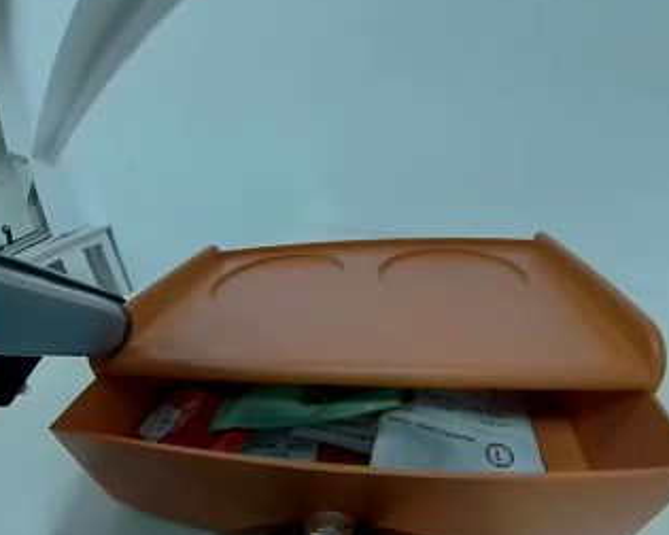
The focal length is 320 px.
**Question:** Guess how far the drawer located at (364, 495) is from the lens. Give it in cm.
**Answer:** 8.3

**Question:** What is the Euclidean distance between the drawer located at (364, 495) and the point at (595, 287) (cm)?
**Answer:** 14.0

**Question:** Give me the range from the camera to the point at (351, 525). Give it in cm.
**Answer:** 8.4

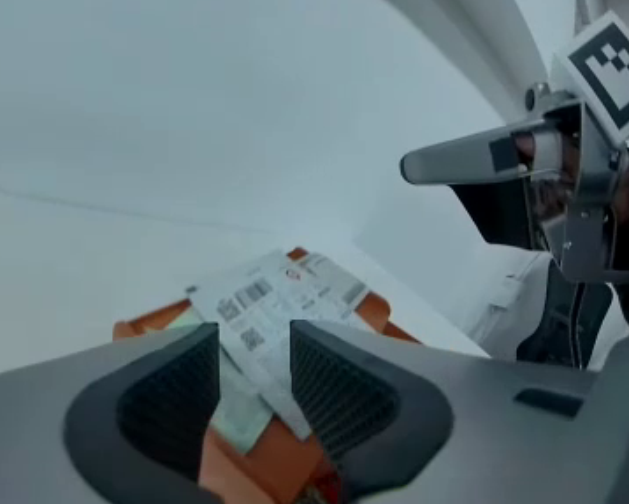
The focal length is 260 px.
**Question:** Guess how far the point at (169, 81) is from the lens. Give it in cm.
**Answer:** 31.2

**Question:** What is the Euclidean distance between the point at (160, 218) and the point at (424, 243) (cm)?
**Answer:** 86.6

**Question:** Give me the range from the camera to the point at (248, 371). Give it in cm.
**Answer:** 16.5

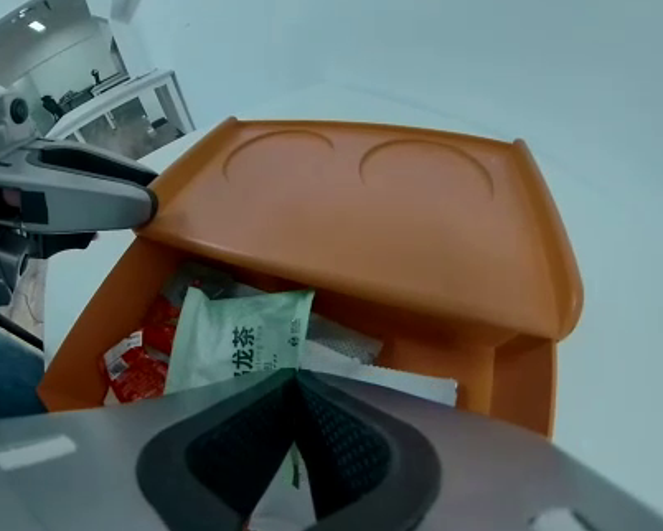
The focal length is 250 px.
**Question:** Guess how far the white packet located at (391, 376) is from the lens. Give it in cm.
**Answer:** 12.3

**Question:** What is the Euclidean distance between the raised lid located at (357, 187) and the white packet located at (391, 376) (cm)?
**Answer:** 10.4

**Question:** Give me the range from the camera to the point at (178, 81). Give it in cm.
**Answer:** 131.1

